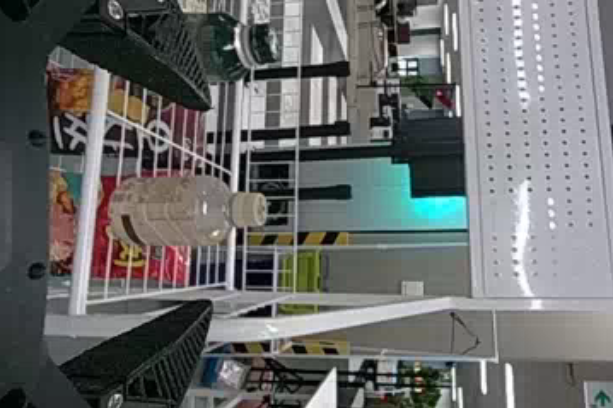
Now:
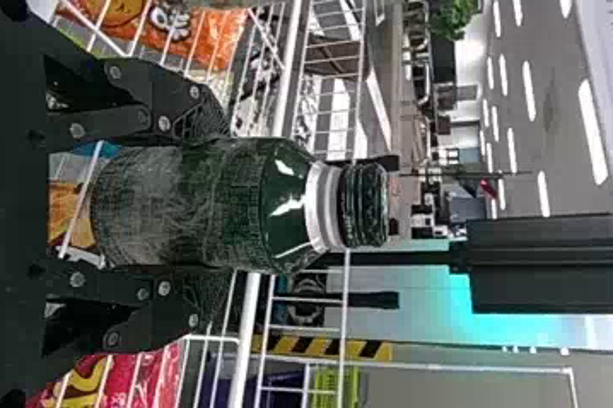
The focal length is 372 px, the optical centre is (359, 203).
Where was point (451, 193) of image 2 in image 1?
[409, 105]
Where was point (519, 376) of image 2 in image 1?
[452, 252]
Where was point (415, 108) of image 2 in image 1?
[373, 13]
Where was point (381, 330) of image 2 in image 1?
[337, 219]
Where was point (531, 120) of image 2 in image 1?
hidden
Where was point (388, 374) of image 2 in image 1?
[345, 256]
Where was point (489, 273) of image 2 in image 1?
[424, 163]
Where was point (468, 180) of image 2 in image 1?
[426, 91]
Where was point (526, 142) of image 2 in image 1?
hidden
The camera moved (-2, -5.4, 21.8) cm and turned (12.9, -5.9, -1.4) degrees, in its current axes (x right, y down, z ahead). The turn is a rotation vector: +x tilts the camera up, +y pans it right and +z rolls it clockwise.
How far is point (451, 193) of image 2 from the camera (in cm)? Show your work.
Match in image 1: (409, 105)
Lens distortion: small
Corrected for the turn = (409, 105) rotated by (-12.9, 5.9, 1.4) degrees = (448, 192)
Disparity in x = 448 - 451 = -3 px, too small to triangulate
Estimated depth ≈ 858.8 cm
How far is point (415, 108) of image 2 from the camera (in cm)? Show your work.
Match in image 1: (373, 13)
Lens distortion: small
Corrected for the turn = (373, 13) rotated by (-12.9, 5.9, 1.4) degrees = (412, 109)
Disparity in x = 412 - 415 = -3 px, too small to triangulate
Estimated depth ≈ 787.3 cm
